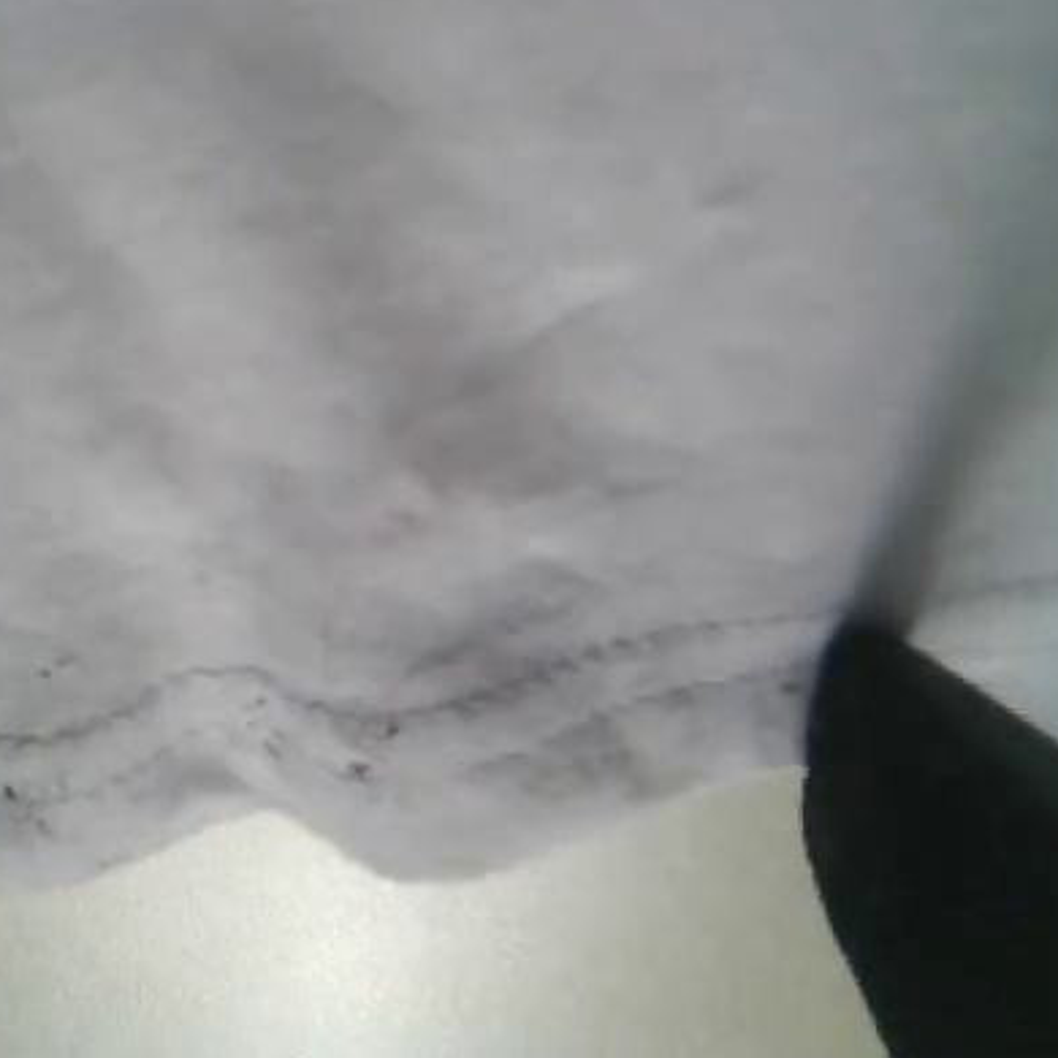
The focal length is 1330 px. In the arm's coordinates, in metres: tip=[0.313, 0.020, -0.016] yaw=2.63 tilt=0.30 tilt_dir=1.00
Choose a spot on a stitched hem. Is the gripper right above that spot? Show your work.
Stitched hem: pixel (356, 744)
Where the gripper would land: (368, 740)
Gap right in the picture ≈ -0.001 m
Gap up in the picture ≈ 0.002 m
Picture right, in the arm's axes = (cos(yaw), sin(yaw)) = (cos(2.63), sin(2.63)) = (-0.872, 0.490)
Picture up, in the arm's axes = (-sin(yaw), cos(yaw)) = (-0.490, -0.872)
Move = gap right × picture right + gap up × picture up = -0.001 × (-0.872, 0.490) + 0.002 × (-0.490, -0.872) = (0.000, -0.002) m
New position = tip + move = (0.313, 0.020) + (0.000, -0.002) = (0.313, 0.018) m
Distance to move = √(0.000² + (-0.002)²) = 0.002 m
Lined up (within 0.02 m)? 0.002 < 0.02, so yes
